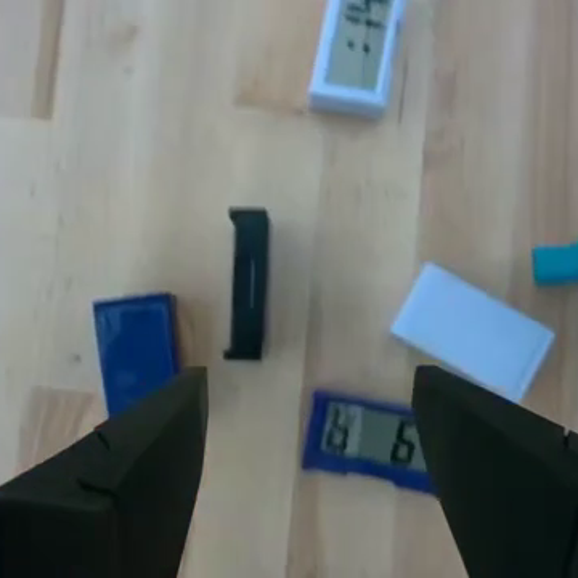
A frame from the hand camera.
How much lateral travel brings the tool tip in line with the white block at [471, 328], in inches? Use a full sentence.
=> The left-right offset of the white block at [471, 328] with respect to the end effector is 2.9in right.
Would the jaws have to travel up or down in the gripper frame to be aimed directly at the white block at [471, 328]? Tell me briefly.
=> Go down.
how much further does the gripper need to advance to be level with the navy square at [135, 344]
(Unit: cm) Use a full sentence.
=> Only counting the approach direction, the navy square at [135, 344] is forward of the fingertip plane by 10.0cm.
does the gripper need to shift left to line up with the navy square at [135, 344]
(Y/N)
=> Y
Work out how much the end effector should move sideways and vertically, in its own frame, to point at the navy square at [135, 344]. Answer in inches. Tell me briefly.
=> It's 2.6in left and 1.5in down in the gripper's frame.
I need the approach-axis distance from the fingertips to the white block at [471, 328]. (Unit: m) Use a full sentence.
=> Only counting the approach direction, the white block at [471, 328] is forward of the fingertip plane by 0.100m.
